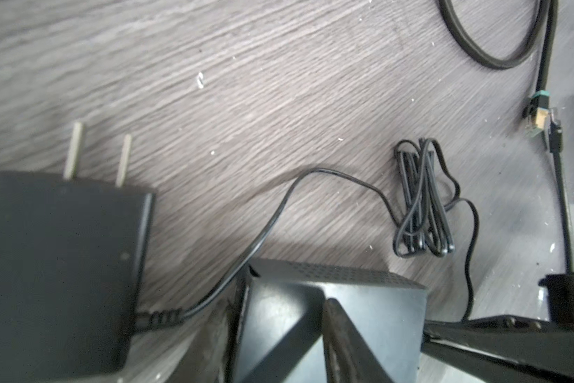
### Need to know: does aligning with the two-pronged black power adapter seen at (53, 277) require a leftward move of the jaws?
Yes

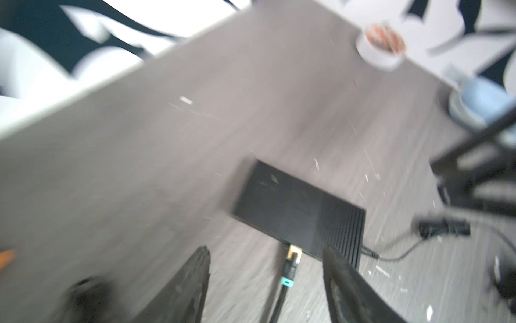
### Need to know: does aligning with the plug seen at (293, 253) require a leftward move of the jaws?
No

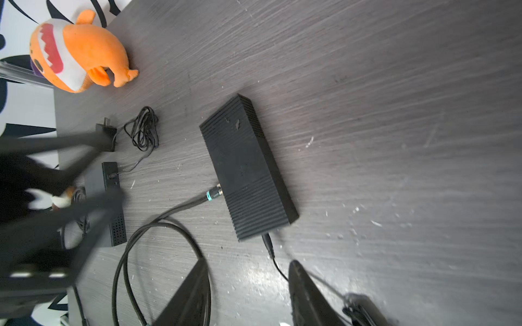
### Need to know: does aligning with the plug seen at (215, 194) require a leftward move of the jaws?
Yes

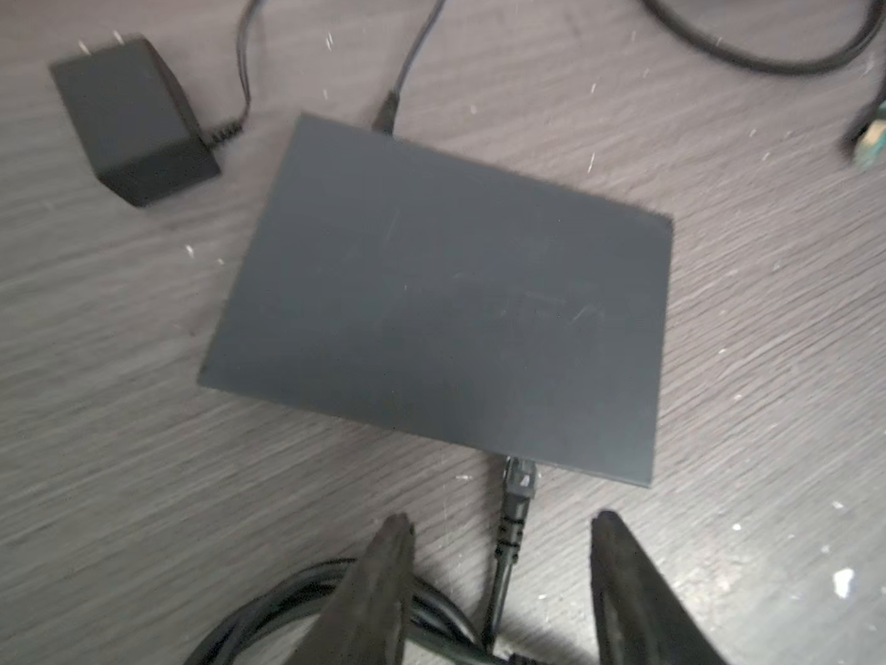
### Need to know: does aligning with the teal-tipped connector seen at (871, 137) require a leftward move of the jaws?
No

